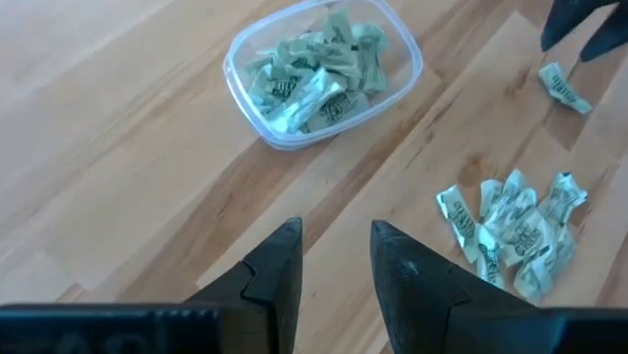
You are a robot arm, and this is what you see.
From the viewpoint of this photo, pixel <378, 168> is 29 cm away.
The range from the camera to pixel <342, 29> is 27 cm.
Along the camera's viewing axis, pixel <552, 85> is 36 cm out.
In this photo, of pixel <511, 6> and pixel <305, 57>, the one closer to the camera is pixel <305, 57>.
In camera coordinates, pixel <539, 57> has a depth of 37 cm.
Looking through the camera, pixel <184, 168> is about 25 cm away.
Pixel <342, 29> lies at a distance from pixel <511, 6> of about 24 cm.
